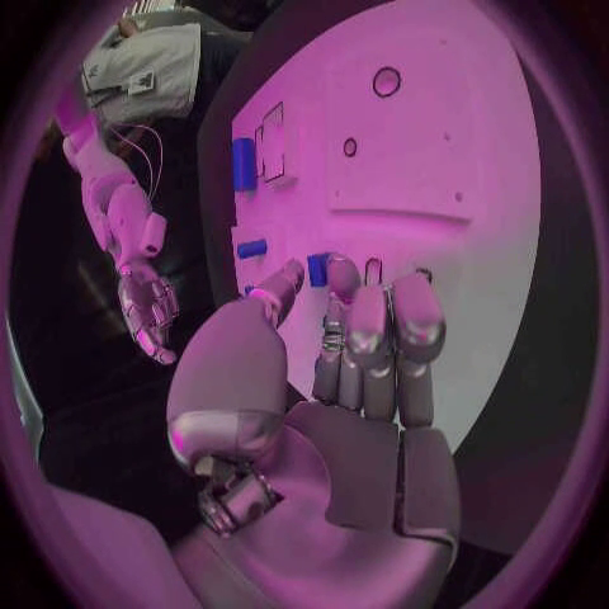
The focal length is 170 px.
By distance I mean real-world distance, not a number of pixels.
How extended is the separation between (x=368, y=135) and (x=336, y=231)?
0.07 meters

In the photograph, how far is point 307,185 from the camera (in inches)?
6.00

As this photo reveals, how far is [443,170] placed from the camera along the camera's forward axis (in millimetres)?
71

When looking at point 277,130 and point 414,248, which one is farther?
point 277,130

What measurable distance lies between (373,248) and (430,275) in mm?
45

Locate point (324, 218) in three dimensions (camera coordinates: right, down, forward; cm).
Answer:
(1.4, -6.3, 14.9)

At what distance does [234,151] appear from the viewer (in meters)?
0.18

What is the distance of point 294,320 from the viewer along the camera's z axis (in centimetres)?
21.8

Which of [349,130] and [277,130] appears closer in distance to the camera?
[349,130]

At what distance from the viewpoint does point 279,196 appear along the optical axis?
184mm

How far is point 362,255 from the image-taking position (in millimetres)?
129

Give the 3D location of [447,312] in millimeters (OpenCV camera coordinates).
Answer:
(93, 4, 93)

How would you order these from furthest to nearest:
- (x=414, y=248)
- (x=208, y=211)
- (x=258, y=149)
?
(x=208, y=211) > (x=258, y=149) > (x=414, y=248)

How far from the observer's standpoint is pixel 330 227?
0.479ft

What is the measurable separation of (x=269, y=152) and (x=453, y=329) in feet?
0.71

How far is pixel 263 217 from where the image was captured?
21.6cm

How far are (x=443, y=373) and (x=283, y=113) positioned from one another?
233mm

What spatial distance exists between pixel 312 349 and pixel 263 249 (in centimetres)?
11.5

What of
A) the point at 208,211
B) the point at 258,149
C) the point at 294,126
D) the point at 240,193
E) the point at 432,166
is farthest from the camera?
the point at 208,211

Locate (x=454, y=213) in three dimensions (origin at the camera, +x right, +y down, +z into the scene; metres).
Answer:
(0.087, -0.043, 0.074)

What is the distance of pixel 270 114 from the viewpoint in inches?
5.62

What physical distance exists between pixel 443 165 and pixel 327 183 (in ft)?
0.29

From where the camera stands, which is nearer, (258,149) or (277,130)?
(277,130)
